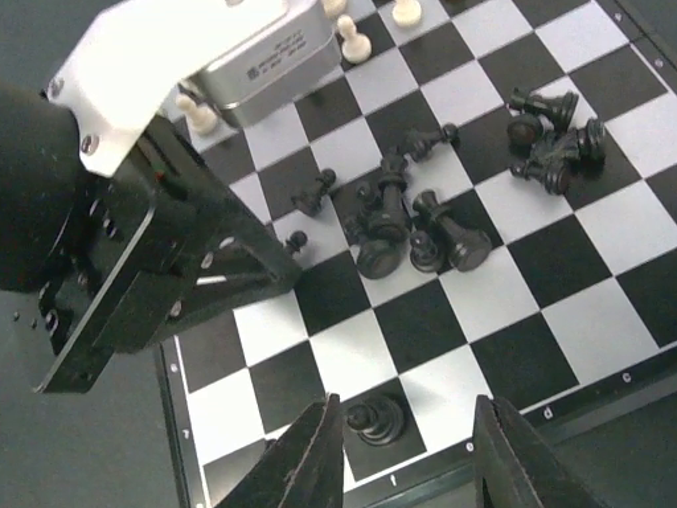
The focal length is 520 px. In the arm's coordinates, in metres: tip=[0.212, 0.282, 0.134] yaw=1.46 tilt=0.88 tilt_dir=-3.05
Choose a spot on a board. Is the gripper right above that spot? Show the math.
Board: at (607, 291)
Going straight down, the gripper lands at: (477, 448)
Gap right in the image ≈ 0.054 m
Gap up in the image ≈ 0.056 m
Image right, in the arm's axes = (cos(yaw), sin(yaw)) = (cos(1.46), sin(1.46)) = (0.111, 0.994)
Image up, in the arm's axes = (-sin(yaw), cos(yaw)) = (-0.994, 0.111)
Move = gap right * image right + gap up * image up = 0.054 * (0.111, 0.994) + 0.056 * (-0.994, 0.111) = (-0.050, 0.060) m
Goal = tip + move = (0.212, 0.282) + (-0.050, 0.060) = (0.162, 0.342) m
Length of the move = sqrt((-0.050)^2 + 0.060^2) = 0.078 m
Lined up (within 0.02 m)? 0.078 >= 0.02, so no
